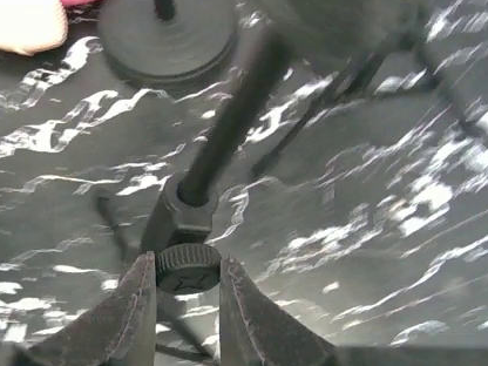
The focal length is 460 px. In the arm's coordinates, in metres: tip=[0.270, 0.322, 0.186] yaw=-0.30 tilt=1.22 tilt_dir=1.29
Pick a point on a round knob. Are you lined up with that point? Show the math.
Round knob: at (188, 268)
Going straight down, the gripper lands at: (189, 267)
Gap right in the picture: about -0.001 m
Gap up in the picture: about -0.001 m
Picture right, in the arm's axes = (cos(yaw), sin(yaw)) = (cos(-0.30), sin(-0.30)) = (0.955, -0.296)
Picture up, in the arm's axes = (-sin(yaw), cos(yaw)) = (0.296, 0.955)
Move = gap right * picture right + gap up * picture up = -0.001 * (0.955, -0.296) + (-0.001) * (0.296, 0.955) = (-0.001, -0.001) m
Target = tip + move = (0.270, 0.322) + (-0.001, -0.001) = (0.269, 0.321) m
Distance to move = sqrt((-0.001)^2 + (-0.001)^2) = 0.001 m
Lined up (within 0.02 m)? 0.001 < 0.02, so yes
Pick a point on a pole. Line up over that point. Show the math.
Pole: at (229, 126)
Going straight down, the gripper lands at: (189, 267)
Gap right in the picture: about 0.012 m
Gap up in the picture: about 0.029 m
Picture right, in the arm's axes = (cos(yaw), sin(yaw)) = (cos(-0.30), sin(-0.30)) = (0.955, -0.296)
Picture up, in the arm's axes = (-sin(yaw), cos(yaw)) = (0.296, 0.955)
Move = gap right * picture right + gap up * picture up = 0.012 * (0.955, -0.296) + 0.029 * (0.296, 0.955) = (0.020, 0.024) m
Target = tip + move = (0.270, 0.322) + (0.020, 0.024) = (0.290, 0.346) m
Distance to move = sqrt(0.020^2 + 0.024^2) = 0.031 m
Lined up to begin with (within 0.02 m)? 0.031 >= 0.02, so no
